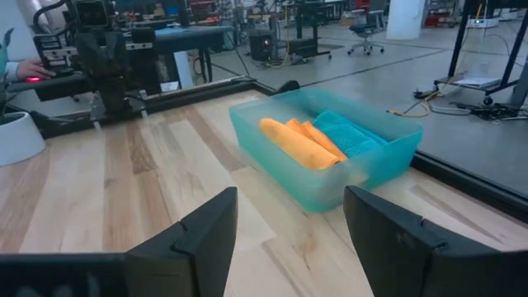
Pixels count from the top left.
[request] remaining TCP advance to the translucent teal basket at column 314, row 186?
[reply] Approximately 15.9 centimetres
[request] Work out how far the gripper fingertips are from the orange microfiber towel at column 310, row 155.
[reply] Approximately 24.1 centimetres
[request] The translucent teal basket: left or right of the hand?
[reply] Right
